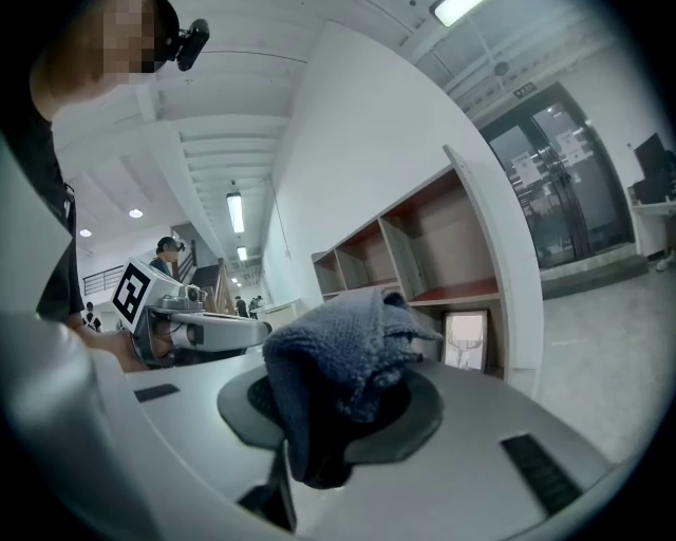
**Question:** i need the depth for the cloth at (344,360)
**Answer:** 2.3 in

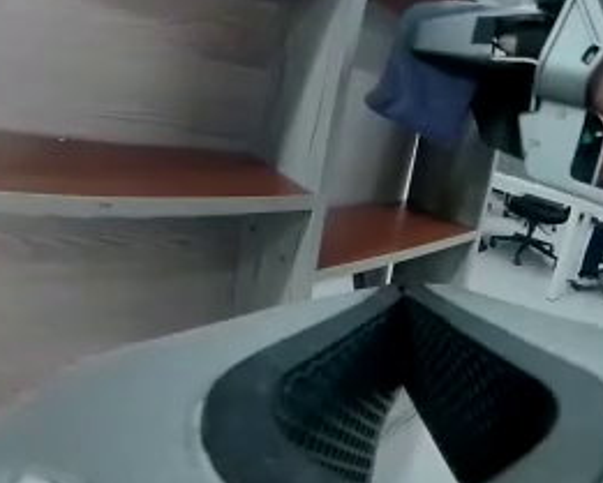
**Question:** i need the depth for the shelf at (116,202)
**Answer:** 7.9 in

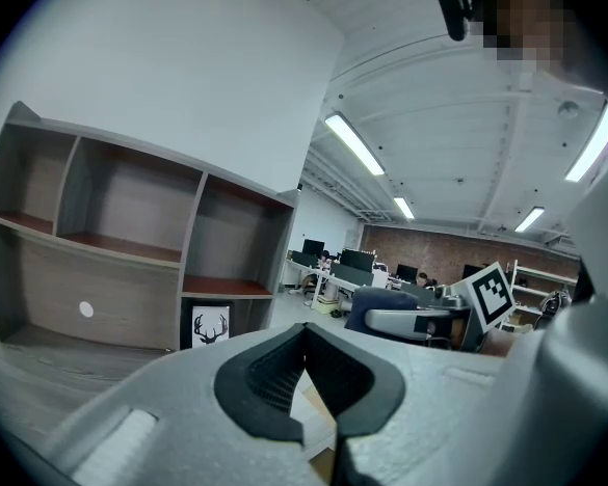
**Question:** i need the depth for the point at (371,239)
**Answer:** 220.3 in

